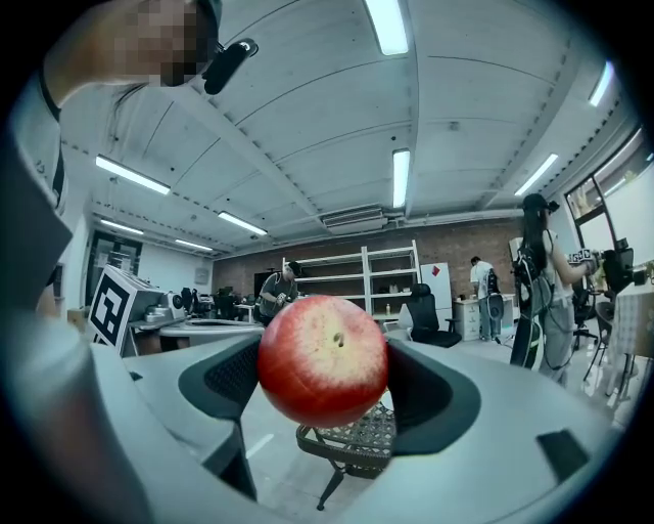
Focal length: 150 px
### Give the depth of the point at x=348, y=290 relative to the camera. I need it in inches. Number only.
120.3

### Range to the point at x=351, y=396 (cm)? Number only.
6.0

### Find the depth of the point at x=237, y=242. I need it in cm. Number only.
406.1

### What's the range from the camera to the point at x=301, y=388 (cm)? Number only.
6.0

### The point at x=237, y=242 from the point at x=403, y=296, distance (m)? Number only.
4.372

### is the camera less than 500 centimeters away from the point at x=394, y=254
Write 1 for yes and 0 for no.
1

